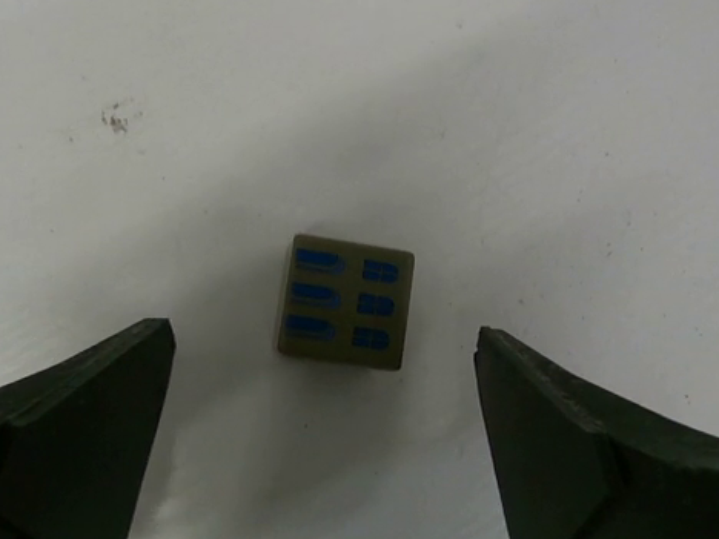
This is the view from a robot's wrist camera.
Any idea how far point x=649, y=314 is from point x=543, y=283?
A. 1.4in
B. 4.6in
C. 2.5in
A
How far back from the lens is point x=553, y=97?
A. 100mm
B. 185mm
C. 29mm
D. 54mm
B
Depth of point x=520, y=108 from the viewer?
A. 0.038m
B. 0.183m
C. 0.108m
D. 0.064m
B
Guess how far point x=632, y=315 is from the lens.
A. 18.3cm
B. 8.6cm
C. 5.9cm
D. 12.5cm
A
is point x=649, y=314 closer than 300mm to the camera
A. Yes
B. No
A
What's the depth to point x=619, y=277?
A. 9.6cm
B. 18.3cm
B
